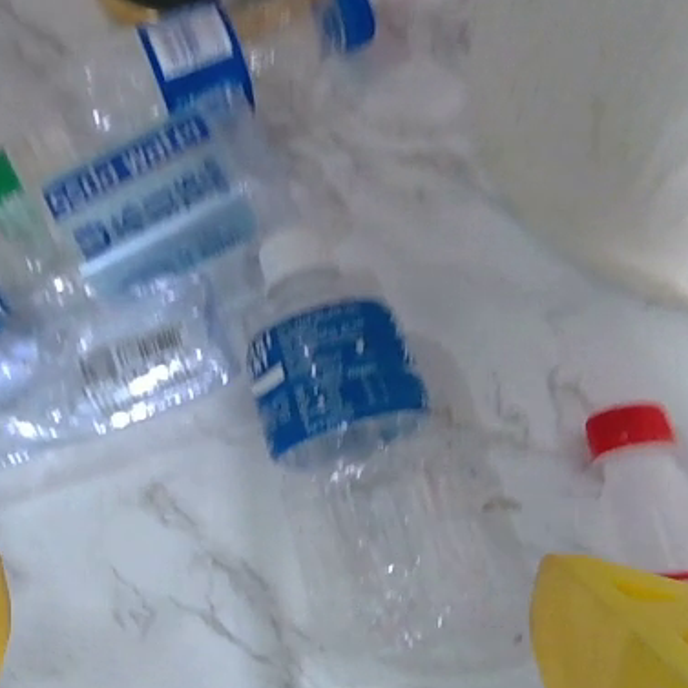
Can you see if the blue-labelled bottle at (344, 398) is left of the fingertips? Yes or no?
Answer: No.
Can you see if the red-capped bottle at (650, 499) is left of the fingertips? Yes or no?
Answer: No.
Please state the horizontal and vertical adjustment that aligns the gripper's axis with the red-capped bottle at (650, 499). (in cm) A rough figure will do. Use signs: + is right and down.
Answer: 14, 10
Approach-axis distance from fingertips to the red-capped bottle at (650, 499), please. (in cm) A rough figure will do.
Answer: 14
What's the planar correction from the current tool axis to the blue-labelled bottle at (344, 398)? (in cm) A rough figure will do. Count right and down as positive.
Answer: 3, 6
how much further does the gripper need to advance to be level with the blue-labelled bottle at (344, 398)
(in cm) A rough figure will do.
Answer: 15
